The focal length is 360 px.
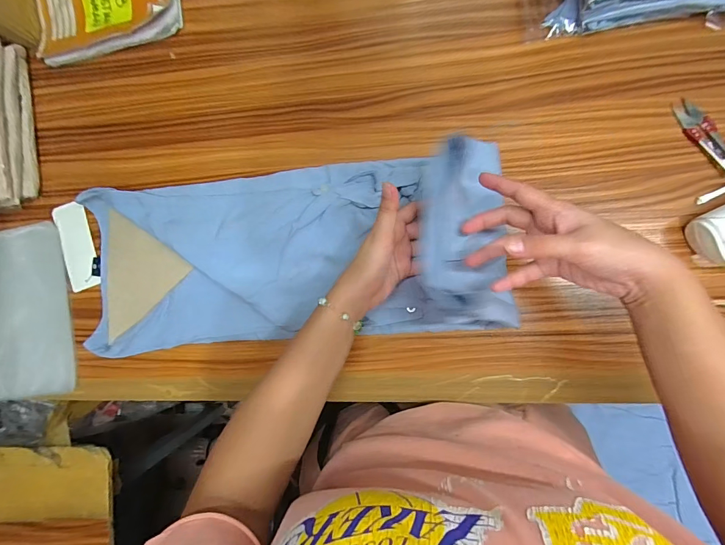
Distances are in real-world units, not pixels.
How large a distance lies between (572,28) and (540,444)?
44.6 cm

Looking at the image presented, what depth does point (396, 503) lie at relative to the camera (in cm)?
20.3

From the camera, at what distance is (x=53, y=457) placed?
493 millimetres

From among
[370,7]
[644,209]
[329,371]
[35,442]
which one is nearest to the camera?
[329,371]

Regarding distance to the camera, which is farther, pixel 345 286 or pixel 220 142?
pixel 220 142

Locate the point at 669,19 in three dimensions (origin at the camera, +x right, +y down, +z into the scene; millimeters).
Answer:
(345, -284, 408)

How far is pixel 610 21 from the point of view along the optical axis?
1.288ft

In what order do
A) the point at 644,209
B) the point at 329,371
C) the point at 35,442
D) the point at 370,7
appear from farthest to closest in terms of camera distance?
1. the point at 35,442
2. the point at 370,7
3. the point at 644,209
4. the point at 329,371

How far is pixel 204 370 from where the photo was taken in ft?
1.539

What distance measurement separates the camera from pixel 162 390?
0.475 metres

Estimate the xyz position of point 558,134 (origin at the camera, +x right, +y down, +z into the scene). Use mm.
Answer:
(229, -162, 424)

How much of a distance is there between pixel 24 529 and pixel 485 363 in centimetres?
66.7

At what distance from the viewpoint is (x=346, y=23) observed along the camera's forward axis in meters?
0.468

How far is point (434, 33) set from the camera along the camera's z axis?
0.457 metres

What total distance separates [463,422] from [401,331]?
12.2cm

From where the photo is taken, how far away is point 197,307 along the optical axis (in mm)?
448

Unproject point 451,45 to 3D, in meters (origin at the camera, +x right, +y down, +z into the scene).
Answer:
(0.111, -0.282, 0.450)

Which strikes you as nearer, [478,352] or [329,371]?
[329,371]

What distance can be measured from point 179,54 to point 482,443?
1.929 ft

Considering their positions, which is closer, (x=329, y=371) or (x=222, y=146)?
(x=329, y=371)

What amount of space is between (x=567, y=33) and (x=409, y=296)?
1.151 ft

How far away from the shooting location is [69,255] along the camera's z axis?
0.489 meters

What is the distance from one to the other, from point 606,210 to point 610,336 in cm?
14.3
